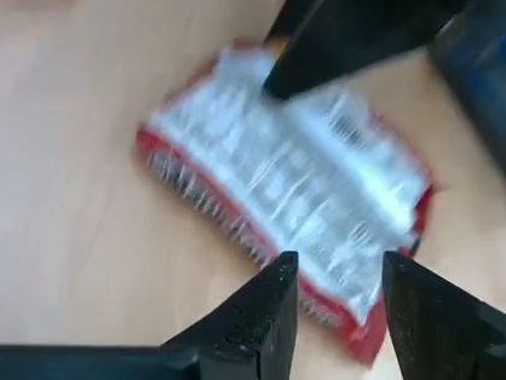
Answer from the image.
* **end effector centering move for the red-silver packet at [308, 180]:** Left by 0.3 inches / up by 0.0 inches.
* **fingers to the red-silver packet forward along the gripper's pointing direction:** 3.0 inches.
